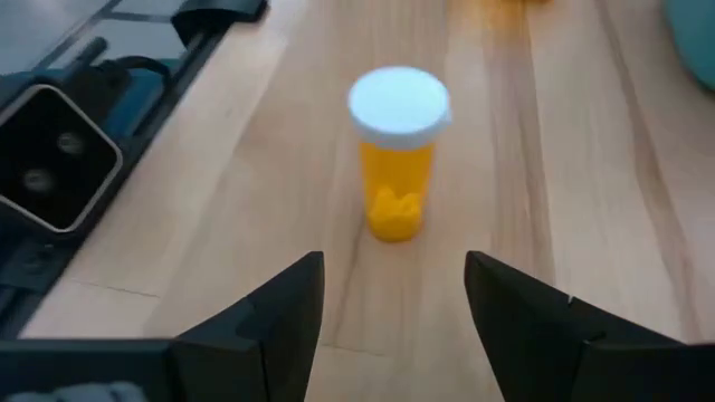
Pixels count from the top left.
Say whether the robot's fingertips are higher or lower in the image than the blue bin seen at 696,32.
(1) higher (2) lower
(2)

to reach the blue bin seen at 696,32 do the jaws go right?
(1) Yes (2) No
(1)

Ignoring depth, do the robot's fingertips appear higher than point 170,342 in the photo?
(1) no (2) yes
(2)

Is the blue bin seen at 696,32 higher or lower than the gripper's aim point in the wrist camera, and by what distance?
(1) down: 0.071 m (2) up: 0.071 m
(2)

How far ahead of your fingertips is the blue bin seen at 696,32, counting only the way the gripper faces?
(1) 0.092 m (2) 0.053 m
(1)

